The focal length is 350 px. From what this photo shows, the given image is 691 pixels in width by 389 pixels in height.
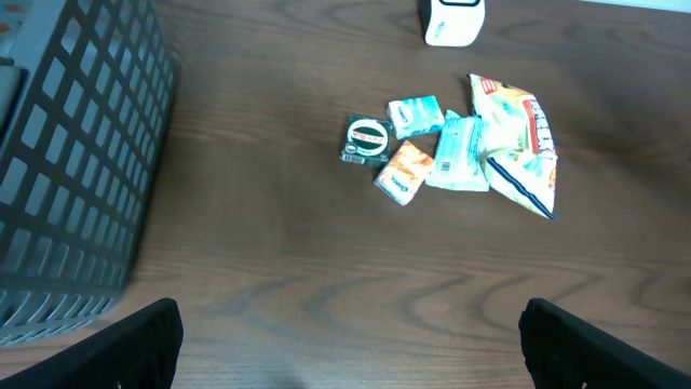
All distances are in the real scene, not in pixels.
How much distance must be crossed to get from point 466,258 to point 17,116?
457 mm

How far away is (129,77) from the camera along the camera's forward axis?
32.3 centimetres

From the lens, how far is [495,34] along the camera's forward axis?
61.3cm

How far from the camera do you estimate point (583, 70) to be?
0.61 metres

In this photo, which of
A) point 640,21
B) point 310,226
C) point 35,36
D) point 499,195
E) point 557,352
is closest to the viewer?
point 557,352

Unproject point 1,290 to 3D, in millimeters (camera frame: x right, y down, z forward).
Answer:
(-199, 55, 200)

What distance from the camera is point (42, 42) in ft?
0.68

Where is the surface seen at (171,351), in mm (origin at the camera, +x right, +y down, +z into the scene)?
(-46, 41, 91)

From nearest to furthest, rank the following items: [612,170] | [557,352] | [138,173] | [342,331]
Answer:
[557,352] → [138,173] → [342,331] → [612,170]

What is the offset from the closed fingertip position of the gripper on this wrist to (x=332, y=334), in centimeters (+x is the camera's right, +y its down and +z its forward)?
(-1.8, 13.1, 32.0)

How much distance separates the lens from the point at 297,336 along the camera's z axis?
1.342ft

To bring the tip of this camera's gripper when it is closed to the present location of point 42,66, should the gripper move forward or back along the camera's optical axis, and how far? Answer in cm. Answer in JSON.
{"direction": "forward", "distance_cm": 11.3}

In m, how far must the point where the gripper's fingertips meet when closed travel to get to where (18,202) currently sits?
0.22

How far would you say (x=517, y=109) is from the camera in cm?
47.4

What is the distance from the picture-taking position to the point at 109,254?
0.33 metres

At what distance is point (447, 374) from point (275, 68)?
47.9 cm

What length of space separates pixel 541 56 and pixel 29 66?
2.247 feet

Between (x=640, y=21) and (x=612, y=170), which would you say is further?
(x=640, y=21)

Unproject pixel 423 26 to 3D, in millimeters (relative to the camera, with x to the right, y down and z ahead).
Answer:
(128, -284, 588)

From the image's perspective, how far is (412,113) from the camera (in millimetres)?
495

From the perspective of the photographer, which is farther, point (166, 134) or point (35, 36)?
point (166, 134)

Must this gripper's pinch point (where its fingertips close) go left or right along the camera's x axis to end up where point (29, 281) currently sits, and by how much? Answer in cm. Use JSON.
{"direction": "left", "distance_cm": 20.3}

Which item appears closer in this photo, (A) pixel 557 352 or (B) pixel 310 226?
(A) pixel 557 352

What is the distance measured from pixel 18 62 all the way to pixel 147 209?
26.3 cm

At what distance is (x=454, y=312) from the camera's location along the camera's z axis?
1.448 feet

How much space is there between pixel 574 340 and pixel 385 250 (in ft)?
1.27

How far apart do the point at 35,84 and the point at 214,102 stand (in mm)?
302
